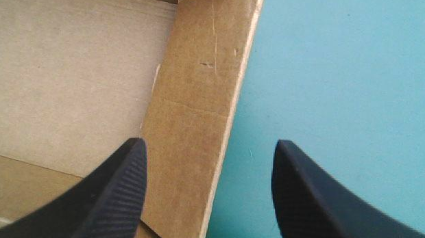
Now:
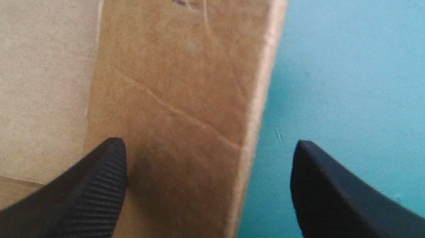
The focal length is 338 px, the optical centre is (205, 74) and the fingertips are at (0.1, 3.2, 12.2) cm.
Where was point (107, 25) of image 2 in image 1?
[161, 77]
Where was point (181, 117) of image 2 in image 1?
[201, 112]
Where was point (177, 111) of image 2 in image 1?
[199, 111]
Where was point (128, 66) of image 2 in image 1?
[173, 96]
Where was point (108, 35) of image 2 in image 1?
[161, 83]
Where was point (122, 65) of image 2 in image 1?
[169, 96]
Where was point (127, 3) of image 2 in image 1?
[175, 65]
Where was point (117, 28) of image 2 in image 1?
[168, 78]
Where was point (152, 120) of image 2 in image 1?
[185, 118]
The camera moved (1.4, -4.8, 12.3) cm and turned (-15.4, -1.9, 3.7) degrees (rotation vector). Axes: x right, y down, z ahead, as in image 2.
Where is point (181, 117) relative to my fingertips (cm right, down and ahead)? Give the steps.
Same point in image 1: (201, 112)
Lens distortion: small
Without the rotation = (201, 112) rotated by (15.4, 1.9, -3.7) degrees = (212, 20)
Disparity in y = 20 − 117 = -97 px
Pixels from centre = 20 − 74 = -54 px
Depth = (focal length × move down − pixels from centre × move ahead) / disparity = (338 × (-4.8) − (-54) × 12.3) / (-97) = (-1622.4 − (-664.2)) / (-97) = -958.2 / (-97) = 9.9 cm
Right of the camera = (x − centre x) × depth / focal length = (181 − 205) × 9.9 / 338 = -0.7 cm
Down from the camera = (y − centre y) × depth / focal length = (117 − 74) × 9.9 / 338 = 1.3 cm
Offset = (right, down, depth) − fingertips = (-0.7, 1.3, 9.9) − (0.1, 3.2, 12.2) = (-0.8, -1.9, -2.3) cm
Would closing now pinch that exact spot? no
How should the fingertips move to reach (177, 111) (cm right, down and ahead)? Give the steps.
Same point in image 1: (199, 111)
Lens distortion: small
Without the rotation = (199, 111) rotated by (15.4, 1.9, -3.7) degrees = (210, 20)
Disparity in y = 20 − 111 = -91 px
Pixels from centre = 20 − 74 = -54 px
Depth = (focal length × move down − pixels from centre × move ahead) / disparity = (338 × (-4.8) − (-54) × 12.3) / (-91) = (-1622.4 − (-664.2)) / (-91) = -958.2 / (-91) = 10.5 cm
Right of the camera = (x − centre x) × depth / focal length = (177 − 205) × 10.5 / 338 = -0.9 cm
Down from the camera = (y − centre y) × depth / focal length = (111 − 74) × 10.5 / 338 = 1.1 cm
Offset = (right, down, depth) − fingertips = (-0.9, 1.1, 10.5) − (0.1, 3.2, 12.2) = (-1.0, -2.1, -1.7) cm
Would closing now pinch that exact spot? no
